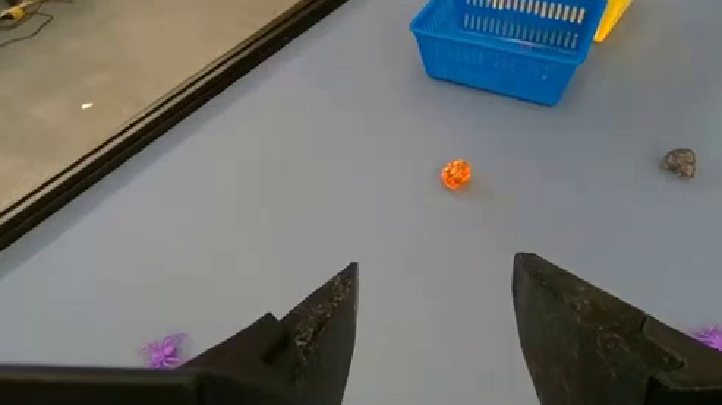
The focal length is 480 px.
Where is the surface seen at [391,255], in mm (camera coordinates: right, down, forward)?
(22, 37, 335)

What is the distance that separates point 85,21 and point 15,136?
2.843ft

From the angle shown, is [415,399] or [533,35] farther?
[533,35]

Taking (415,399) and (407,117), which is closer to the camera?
(415,399)

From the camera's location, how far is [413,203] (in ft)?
1.186

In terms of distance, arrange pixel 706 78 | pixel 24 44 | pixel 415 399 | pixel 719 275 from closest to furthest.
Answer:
pixel 415 399
pixel 719 275
pixel 706 78
pixel 24 44

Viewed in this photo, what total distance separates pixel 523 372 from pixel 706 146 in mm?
249

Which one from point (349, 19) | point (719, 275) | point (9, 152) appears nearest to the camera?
point (719, 275)

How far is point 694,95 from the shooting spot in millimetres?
402

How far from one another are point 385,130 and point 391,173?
2.02 inches

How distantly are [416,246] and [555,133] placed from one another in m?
0.163

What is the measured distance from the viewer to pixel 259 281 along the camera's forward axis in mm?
333

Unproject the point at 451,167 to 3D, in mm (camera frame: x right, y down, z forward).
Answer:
(71, -28, 367)

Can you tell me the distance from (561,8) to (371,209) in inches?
10.80

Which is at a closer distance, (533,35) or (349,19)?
(533,35)

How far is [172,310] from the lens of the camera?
0.327 metres

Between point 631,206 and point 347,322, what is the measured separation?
1.047 feet

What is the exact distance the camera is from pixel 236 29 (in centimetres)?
217.7

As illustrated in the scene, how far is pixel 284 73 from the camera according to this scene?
488 mm

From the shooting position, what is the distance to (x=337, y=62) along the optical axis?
0.492 m

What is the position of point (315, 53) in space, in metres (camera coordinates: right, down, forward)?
(-0.048, -0.160, 0.506)

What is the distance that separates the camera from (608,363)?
6.7cm

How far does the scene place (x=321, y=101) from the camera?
45.2cm
